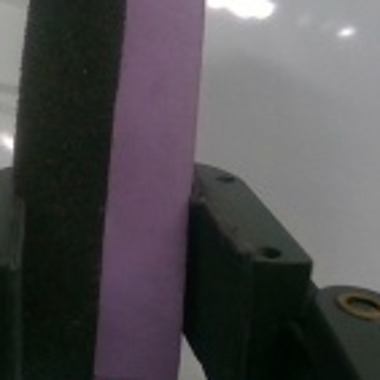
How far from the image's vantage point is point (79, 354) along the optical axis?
0.291 ft

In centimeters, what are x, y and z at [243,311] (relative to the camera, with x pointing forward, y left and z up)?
(7.9, -0.6, -1.5)

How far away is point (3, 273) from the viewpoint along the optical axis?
7.0 centimetres

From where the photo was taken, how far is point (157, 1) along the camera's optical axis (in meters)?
0.090

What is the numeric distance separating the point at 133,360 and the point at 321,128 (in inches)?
4.54

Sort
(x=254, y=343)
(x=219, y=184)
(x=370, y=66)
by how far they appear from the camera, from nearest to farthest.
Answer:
(x=254, y=343) < (x=219, y=184) < (x=370, y=66)

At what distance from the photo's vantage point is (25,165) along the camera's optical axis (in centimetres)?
8.8

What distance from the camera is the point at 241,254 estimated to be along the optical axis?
0.079 metres

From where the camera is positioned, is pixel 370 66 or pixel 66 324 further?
pixel 370 66

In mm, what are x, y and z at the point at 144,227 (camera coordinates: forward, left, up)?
(91, 7, -6)

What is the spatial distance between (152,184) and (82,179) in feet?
0.035

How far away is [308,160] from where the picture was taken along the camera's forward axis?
186mm

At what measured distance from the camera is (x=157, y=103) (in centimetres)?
9.1

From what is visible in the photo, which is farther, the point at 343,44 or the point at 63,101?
the point at 343,44

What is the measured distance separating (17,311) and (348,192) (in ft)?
0.424

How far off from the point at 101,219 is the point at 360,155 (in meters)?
0.113

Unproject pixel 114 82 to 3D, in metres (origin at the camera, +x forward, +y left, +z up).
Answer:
(0.089, 0.012, 0.016)

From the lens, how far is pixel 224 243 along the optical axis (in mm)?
83

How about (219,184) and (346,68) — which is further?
(346,68)

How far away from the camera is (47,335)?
88 millimetres

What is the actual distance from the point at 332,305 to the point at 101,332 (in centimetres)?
3.3

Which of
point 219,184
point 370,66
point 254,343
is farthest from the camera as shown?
point 370,66

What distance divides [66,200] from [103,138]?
1.1 centimetres
